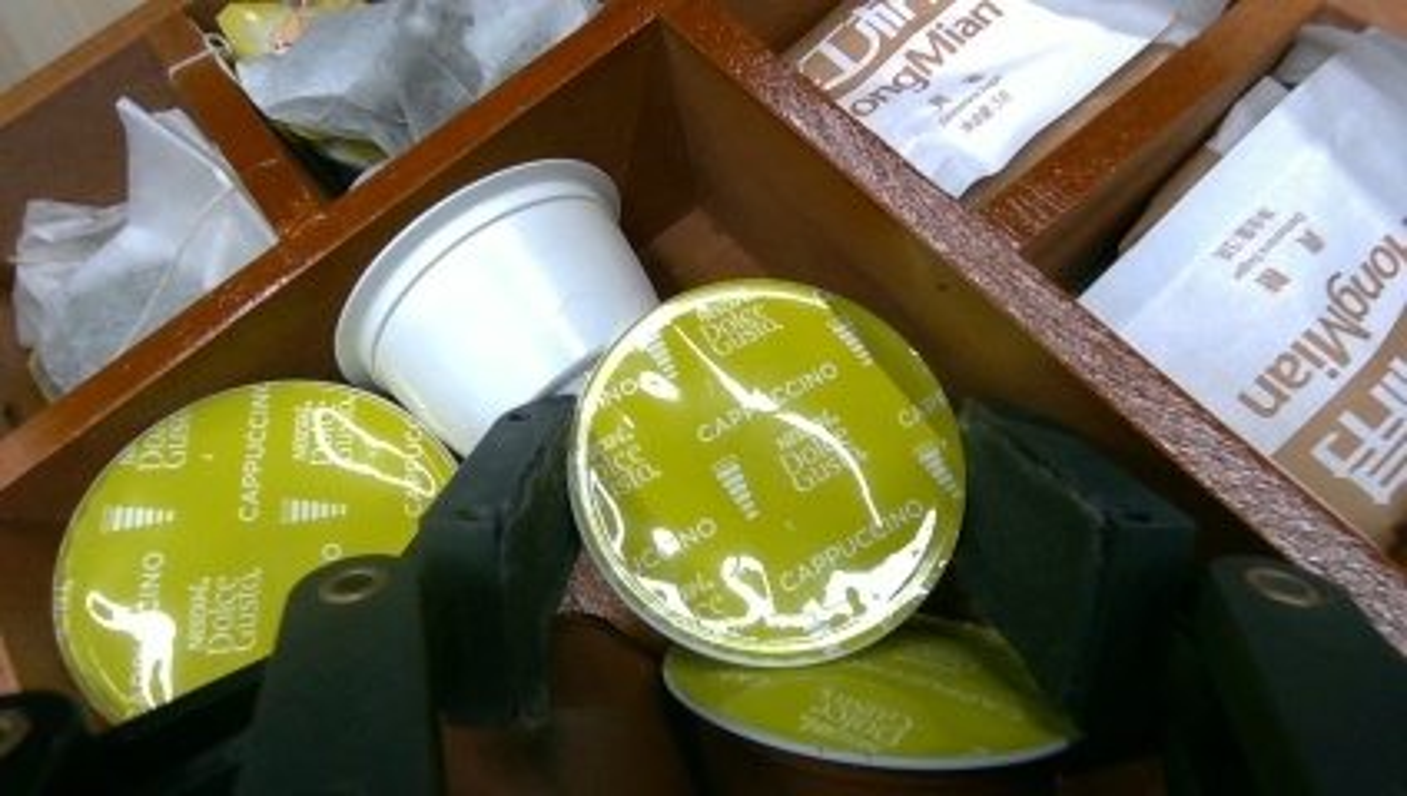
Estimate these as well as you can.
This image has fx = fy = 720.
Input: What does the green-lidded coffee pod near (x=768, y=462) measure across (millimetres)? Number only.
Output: 46
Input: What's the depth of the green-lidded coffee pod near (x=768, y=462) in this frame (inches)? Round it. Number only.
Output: 3
